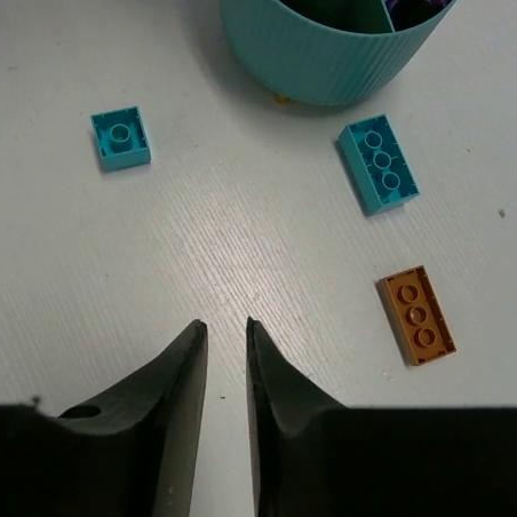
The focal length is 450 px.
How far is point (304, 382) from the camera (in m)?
0.095
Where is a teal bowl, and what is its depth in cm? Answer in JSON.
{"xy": [317, 63], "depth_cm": 26.9}
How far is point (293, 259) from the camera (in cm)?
31.5
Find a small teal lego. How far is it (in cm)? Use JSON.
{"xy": [386, 183], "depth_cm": 32.2}
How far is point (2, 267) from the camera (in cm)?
28.9
